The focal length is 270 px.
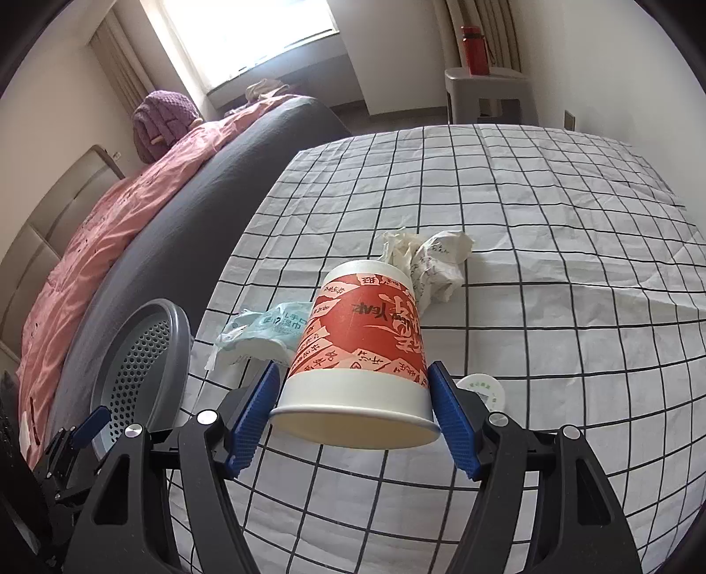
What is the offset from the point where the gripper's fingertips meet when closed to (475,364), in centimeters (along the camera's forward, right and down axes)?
(4.5, 8.5, 1.2)

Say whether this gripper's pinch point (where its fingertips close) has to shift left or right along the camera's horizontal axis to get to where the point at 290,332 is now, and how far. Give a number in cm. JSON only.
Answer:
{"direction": "left", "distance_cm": 5.0}

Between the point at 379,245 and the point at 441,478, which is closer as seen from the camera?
the point at 441,478

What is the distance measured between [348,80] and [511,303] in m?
2.23

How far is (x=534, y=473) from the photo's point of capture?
0.12m

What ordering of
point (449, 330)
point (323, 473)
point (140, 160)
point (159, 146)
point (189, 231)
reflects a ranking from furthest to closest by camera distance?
1. point (140, 160)
2. point (159, 146)
3. point (189, 231)
4. point (449, 330)
5. point (323, 473)

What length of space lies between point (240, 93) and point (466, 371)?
2.65m

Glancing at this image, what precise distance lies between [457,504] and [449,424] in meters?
0.10

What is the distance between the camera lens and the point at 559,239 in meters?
0.20

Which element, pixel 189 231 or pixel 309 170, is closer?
pixel 309 170

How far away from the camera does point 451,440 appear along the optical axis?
82 millimetres

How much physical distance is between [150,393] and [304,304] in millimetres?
392

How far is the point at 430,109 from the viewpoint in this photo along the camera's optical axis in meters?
1.46

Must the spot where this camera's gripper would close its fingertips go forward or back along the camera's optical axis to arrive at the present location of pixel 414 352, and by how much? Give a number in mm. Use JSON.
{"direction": "back", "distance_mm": 24}

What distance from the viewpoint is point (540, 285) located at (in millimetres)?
183

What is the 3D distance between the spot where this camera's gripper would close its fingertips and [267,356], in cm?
10.5

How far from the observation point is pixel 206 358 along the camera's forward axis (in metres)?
0.25

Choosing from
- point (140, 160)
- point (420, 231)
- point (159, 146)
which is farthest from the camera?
point (140, 160)

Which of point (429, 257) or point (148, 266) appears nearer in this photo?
point (429, 257)

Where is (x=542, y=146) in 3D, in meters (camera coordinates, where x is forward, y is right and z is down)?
(0.299, 0.297, -0.233)

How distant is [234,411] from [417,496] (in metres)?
0.13

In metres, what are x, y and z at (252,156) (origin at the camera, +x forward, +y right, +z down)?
(0.645, -0.279, -0.388)

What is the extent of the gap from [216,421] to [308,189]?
14.41 inches

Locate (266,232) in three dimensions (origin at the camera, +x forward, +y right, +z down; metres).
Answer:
(0.337, -0.113, -0.082)

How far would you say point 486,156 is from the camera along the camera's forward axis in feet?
1.03

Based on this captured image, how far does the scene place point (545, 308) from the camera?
6.86 inches

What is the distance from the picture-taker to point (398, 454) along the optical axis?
155 millimetres
